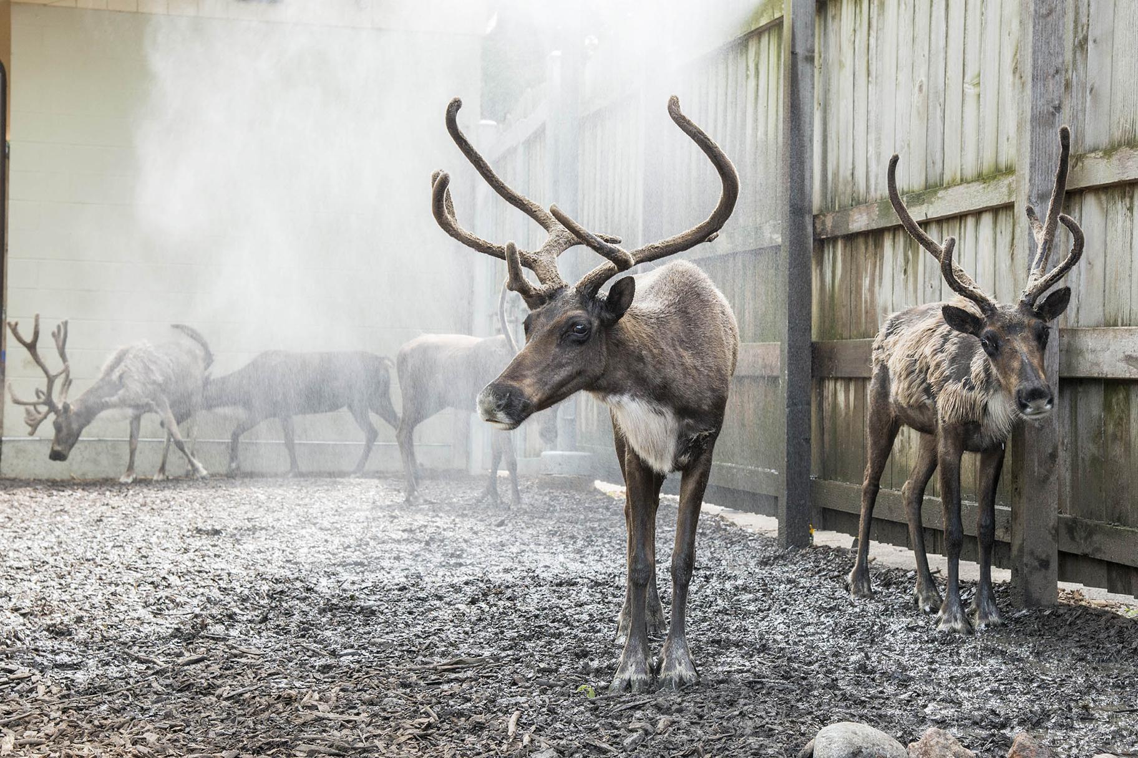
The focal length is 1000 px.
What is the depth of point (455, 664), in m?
4.023
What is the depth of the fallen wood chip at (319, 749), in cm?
313.9
